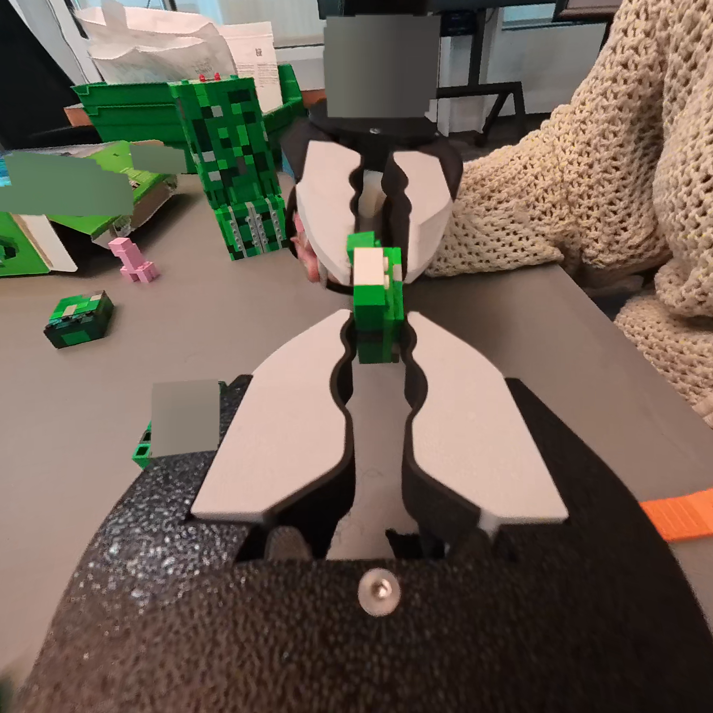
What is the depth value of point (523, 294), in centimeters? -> Roughly 28 cm
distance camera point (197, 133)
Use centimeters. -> Roughly 30 cm
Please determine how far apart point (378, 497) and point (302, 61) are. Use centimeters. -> Roughly 427 cm
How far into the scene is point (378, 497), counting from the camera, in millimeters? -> Roughly 175 mm
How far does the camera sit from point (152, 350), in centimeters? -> Roughly 28 cm
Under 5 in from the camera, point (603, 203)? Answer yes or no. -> No
